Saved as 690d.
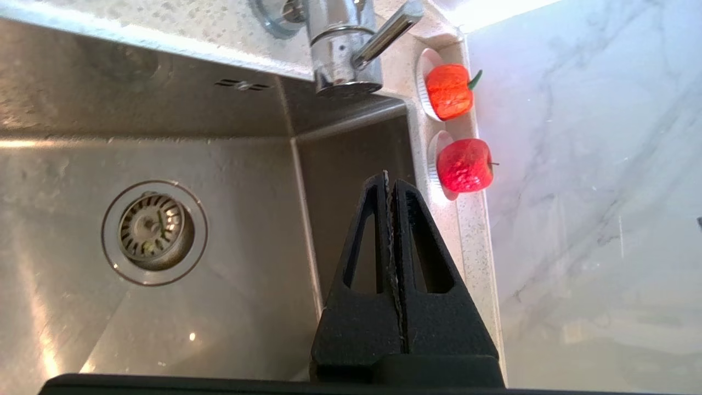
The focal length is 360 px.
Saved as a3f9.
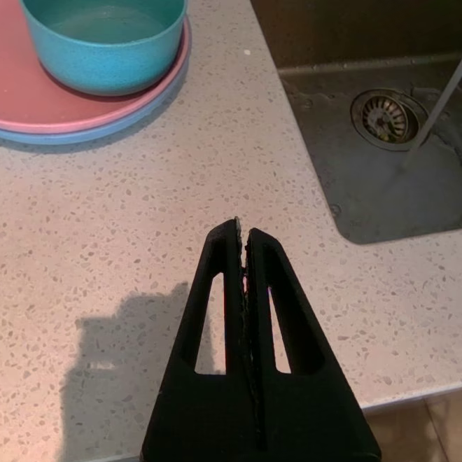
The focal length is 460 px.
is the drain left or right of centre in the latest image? right
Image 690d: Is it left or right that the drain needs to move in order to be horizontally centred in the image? right
